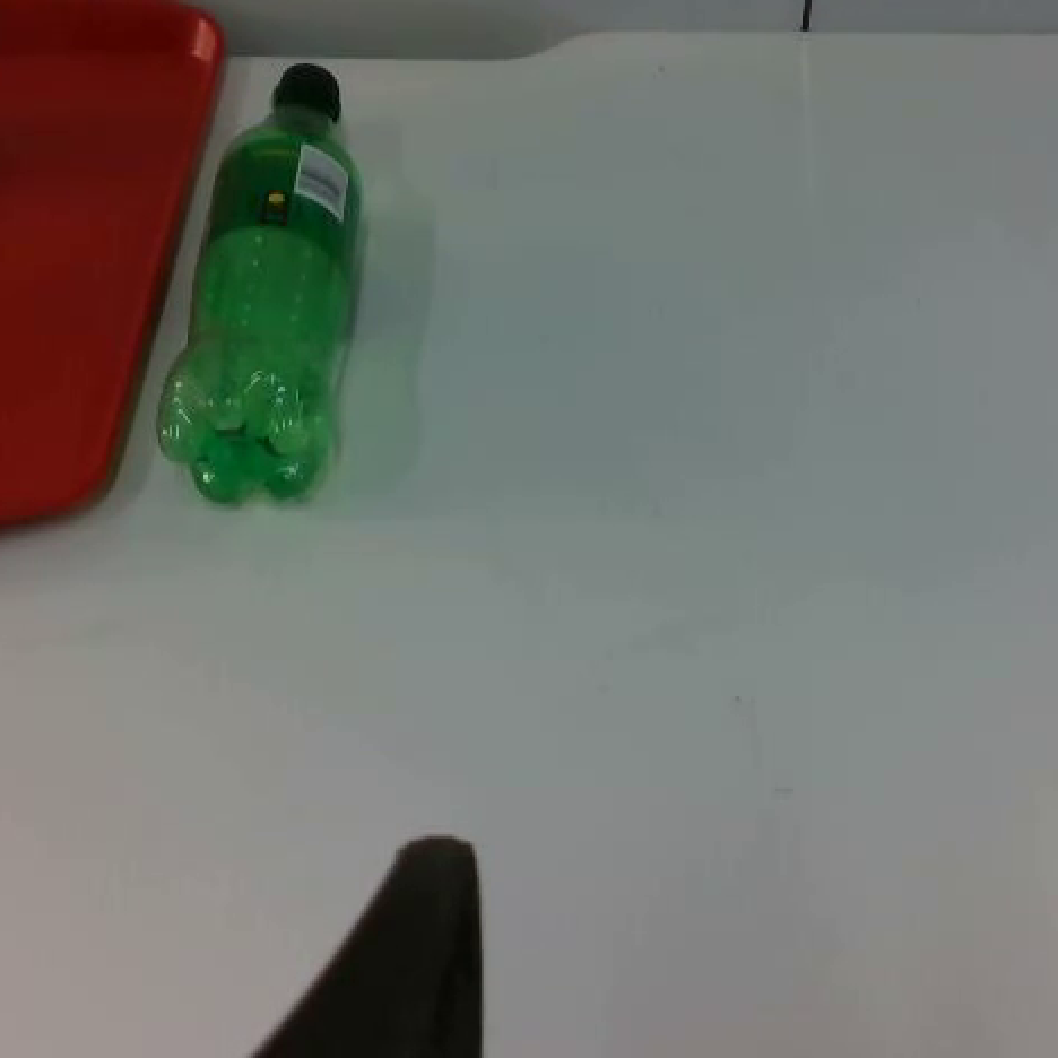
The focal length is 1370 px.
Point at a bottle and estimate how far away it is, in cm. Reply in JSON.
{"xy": [247, 412], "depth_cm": 48.7}
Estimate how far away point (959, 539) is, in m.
0.492
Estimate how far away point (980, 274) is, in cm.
58.3
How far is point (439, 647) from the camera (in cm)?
46.8
